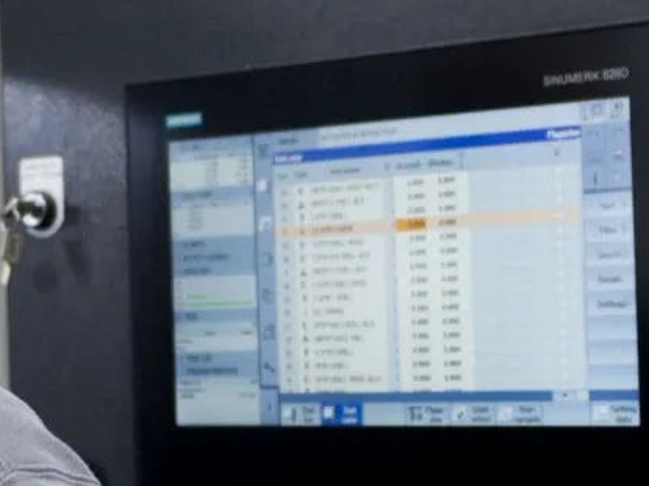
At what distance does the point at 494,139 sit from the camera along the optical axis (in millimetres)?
1310

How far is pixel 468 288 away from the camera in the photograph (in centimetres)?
132

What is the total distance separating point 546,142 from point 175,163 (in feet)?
1.12

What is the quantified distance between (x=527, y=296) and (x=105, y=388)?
42cm

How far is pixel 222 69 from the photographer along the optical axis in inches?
56.6

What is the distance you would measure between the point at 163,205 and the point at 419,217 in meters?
0.25

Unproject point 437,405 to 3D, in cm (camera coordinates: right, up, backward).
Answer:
(9, -13, -133)

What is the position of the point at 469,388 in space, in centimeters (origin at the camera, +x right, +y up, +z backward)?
(12, -12, -132)

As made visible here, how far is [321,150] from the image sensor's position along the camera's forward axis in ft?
4.53

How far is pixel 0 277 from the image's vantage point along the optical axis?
1613 millimetres

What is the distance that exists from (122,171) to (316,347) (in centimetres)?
26

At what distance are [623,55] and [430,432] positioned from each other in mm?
333

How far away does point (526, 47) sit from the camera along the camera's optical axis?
4.26 ft

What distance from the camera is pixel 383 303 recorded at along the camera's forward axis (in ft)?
4.44

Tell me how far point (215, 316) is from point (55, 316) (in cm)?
19

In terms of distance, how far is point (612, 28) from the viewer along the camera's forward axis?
4.15 ft

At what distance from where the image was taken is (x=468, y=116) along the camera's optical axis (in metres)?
1.32

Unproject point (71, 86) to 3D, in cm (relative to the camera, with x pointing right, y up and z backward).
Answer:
(-24, 15, -153)

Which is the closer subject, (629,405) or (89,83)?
(629,405)

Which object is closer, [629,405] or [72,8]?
[629,405]

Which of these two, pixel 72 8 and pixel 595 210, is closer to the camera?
pixel 595 210
